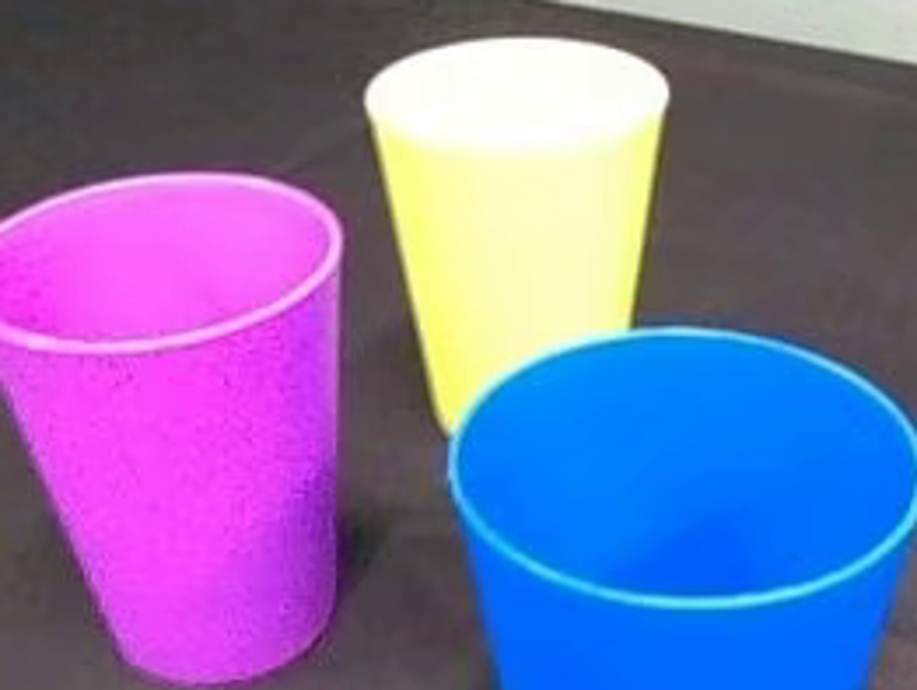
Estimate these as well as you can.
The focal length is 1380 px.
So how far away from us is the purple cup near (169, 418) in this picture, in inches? 8.5 inches
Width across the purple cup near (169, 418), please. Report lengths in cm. 5.3 centimeters
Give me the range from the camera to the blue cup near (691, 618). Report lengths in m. 0.159 meters
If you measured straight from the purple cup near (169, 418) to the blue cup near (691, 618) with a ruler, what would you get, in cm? 9.9 centimeters
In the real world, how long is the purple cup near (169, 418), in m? 0.094 meters
